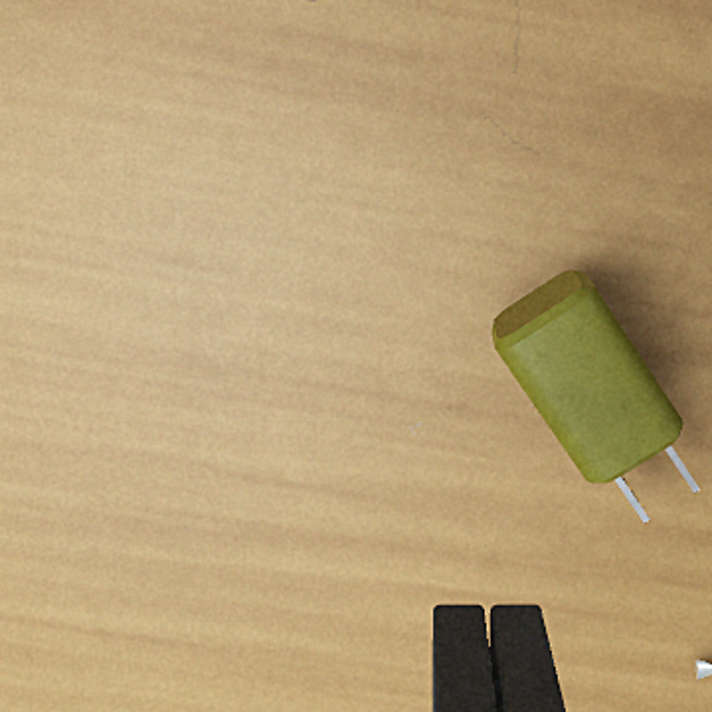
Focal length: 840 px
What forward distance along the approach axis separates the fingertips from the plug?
4.9 centimetres
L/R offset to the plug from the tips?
2.4 centimetres right
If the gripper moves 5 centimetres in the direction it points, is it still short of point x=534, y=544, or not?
yes
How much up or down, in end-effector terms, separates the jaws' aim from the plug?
2.7 centimetres up
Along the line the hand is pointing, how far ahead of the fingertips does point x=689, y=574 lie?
7.3 centimetres
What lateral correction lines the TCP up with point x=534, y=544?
1.8 centimetres right
